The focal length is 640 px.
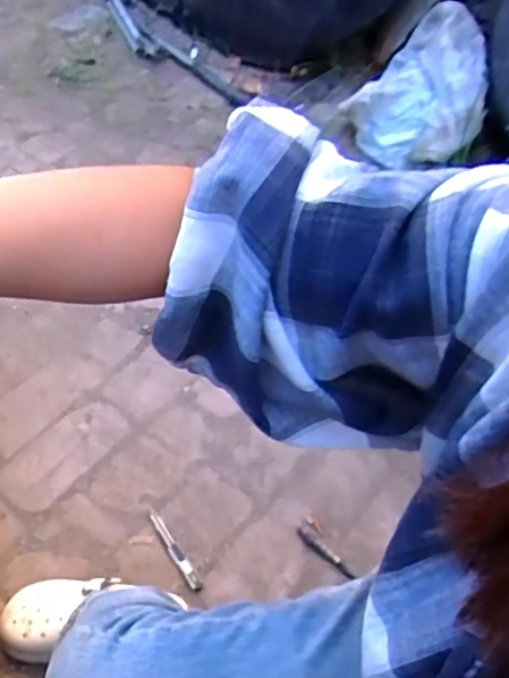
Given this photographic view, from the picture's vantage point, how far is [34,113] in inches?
65.19

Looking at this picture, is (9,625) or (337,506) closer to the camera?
(9,625)

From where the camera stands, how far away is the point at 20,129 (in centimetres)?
162.3

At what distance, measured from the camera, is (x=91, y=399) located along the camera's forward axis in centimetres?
111.5

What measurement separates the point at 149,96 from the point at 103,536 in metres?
1.221

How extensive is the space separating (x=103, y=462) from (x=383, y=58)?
4.634 feet

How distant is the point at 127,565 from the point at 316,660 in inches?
21.02

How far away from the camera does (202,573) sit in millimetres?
923

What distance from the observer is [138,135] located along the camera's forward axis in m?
1.677

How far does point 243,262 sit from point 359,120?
1428 millimetres

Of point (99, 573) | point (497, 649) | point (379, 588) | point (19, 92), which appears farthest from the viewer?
point (19, 92)

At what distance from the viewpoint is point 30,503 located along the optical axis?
97.3 cm

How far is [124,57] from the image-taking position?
1.847 metres

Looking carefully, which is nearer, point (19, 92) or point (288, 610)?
point (288, 610)

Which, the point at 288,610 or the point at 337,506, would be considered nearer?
the point at 288,610

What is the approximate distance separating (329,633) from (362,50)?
1.673 m

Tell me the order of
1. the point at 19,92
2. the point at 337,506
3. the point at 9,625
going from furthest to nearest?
the point at 19,92 → the point at 337,506 → the point at 9,625

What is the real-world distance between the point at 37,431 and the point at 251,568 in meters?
0.432

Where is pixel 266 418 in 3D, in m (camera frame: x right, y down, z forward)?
(0.008, 0.050, 0.396)

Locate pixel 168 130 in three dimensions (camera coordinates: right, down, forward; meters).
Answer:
(-0.223, -0.532, 1.688)

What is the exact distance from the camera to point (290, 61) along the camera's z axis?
5.827ft

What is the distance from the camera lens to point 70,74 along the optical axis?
1.773 metres

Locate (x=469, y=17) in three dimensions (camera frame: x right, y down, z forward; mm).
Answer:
(495, -739, 1573)
